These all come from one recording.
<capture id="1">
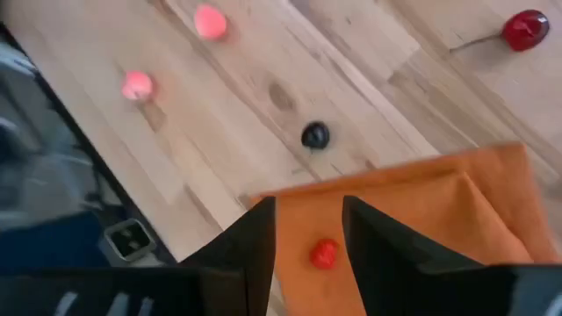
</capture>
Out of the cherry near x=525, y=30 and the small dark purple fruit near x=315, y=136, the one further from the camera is the small dark purple fruit.
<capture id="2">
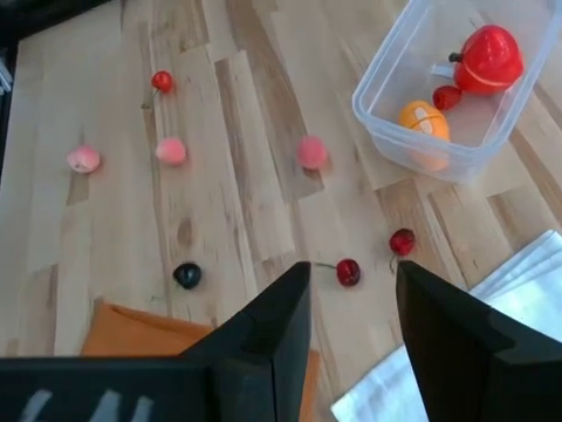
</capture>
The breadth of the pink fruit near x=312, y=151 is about 2.9 centimetres.
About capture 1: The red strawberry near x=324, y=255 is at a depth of 25.6 centimetres.
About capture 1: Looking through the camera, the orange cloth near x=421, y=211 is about 22.3 centimetres away.
